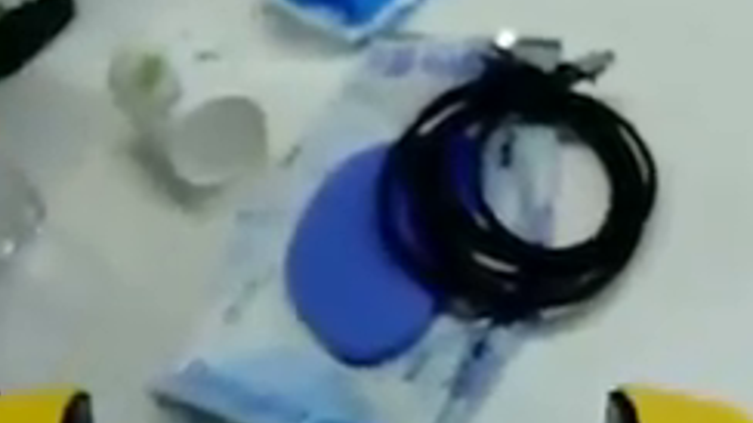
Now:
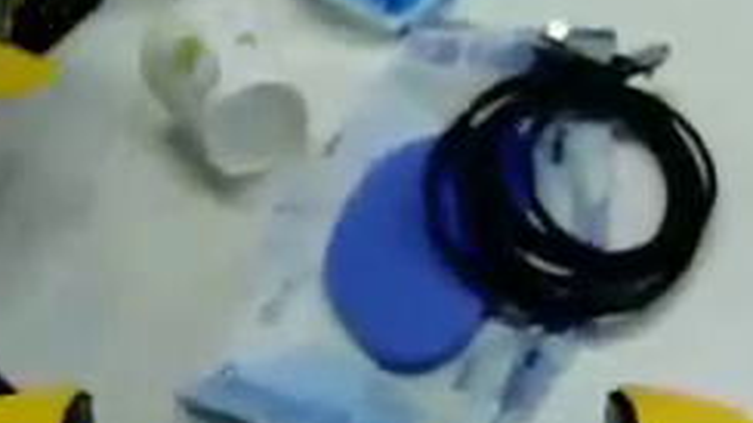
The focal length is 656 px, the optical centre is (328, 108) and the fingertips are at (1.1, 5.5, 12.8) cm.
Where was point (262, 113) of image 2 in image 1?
[224, 126]
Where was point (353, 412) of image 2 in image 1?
[312, 403]
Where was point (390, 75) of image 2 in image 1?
[347, 87]
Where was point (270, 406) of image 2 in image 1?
[234, 398]
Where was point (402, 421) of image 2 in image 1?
[358, 410]
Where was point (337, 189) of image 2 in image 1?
[296, 197]
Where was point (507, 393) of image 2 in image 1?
[456, 383]
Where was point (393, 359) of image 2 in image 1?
[349, 353]
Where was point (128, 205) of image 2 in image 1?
[99, 213]
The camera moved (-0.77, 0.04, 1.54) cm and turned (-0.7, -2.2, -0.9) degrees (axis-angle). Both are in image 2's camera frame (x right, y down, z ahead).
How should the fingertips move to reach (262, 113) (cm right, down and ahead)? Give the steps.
In image 1: (224, 126)
Lens distortion: too large to triangulate
Depth ≈ 29.6 cm
Right of the camera = (x − centre x) × depth / focal length = (262 − 328) × 29.6 / 656 = -3.0 cm
Down from the camera = (y − centre y) × depth / focal length = (113 − 108) × 29.6 / 656 = 0.2 cm
From the fingertips = (right, down, depth) − fingertips = (-3.0, 0.2, 29.6) − (1.1, 5.5, 12.8) = (-4.1, -5.3, 16.8) cm
Would the fingertips close on that exact spot? no
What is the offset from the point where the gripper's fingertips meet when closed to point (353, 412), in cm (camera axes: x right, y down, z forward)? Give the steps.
In image 1: (312, 403)
Lens distortion: too large to triangulate
Depth ≈ 20.2 cm
Right of the camera ≈ 0.8 cm
Down from the camera ≈ 10.2 cm
From the fingertips = (right, down, depth) − fingertips = (0.8, 10.2, 20.2) − (1.1, 5.5, 12.8) = (-0.3, 4.7, 7.4) cm
Would the fingertips close on that exact spot? no
